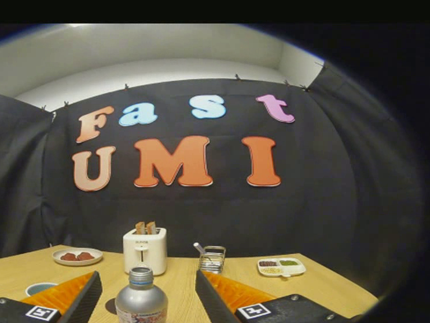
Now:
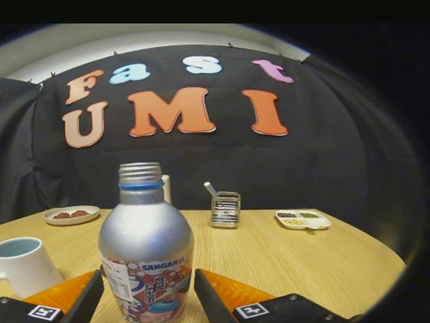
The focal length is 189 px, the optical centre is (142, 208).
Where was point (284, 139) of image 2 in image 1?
[276, 190]
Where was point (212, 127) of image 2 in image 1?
[209, 180]
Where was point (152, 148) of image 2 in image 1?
[153, 200]
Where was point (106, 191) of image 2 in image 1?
[109, 237]
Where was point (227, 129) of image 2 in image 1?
[223, 182]
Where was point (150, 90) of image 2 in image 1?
[156, 138]
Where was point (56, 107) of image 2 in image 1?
[67, 143]
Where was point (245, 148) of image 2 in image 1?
[238, 201]
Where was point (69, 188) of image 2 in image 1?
[74, 227]
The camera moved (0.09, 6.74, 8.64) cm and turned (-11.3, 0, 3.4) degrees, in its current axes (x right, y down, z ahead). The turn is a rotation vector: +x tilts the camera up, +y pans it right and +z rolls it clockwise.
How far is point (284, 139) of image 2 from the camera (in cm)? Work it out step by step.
In image 1: (276, 190)
Lens distortion: too large to triangulate
Depth by eye: about 60.0 cm
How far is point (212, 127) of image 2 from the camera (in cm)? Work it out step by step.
In image 1: (209, 180)
Lens distortion: too large to triangulate
Depth by eye: about 70.2 cm
